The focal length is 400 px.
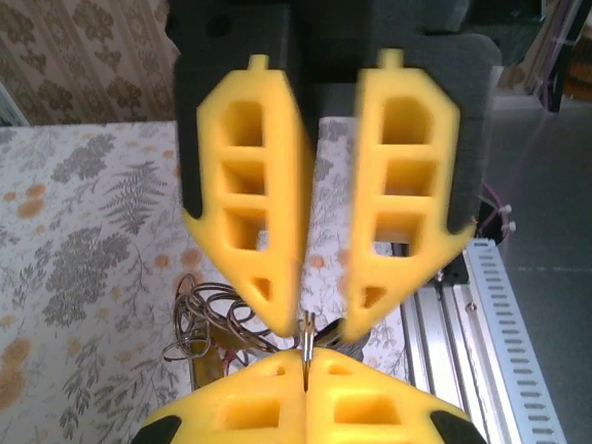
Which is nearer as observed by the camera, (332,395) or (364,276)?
(332,395)

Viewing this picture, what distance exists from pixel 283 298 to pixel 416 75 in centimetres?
5.8

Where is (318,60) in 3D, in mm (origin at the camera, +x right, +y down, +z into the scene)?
(6, -46, 113)

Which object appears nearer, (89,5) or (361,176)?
(361,176)

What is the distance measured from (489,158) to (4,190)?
76.8 centimetres

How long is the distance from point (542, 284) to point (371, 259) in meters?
0.471

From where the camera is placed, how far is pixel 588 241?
50.1 centimetres

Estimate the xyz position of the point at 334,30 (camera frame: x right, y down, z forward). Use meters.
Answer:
(0.010, -0.048, 0.099)

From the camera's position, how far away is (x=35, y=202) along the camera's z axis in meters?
0.615

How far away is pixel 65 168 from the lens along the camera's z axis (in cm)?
66.5

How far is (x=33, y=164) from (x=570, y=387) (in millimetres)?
817

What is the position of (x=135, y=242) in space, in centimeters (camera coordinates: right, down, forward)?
(-22.1, 2.8, 54.9)

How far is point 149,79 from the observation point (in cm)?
74.4

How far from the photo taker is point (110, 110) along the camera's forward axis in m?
0.800

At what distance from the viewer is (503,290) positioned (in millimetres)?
465

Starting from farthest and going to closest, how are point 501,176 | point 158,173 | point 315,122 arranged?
point 158,173 > point 501,176 > point 315,122

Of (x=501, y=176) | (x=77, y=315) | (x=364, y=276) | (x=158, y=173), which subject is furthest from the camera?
(x=158, y=173)

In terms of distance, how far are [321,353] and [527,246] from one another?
0.507 meters

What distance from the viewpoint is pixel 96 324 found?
47.0cm

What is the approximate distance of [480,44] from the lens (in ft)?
0.256

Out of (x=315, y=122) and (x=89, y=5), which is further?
(x=89, y=5)

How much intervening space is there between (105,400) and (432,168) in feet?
1.453

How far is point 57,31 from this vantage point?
0.681m
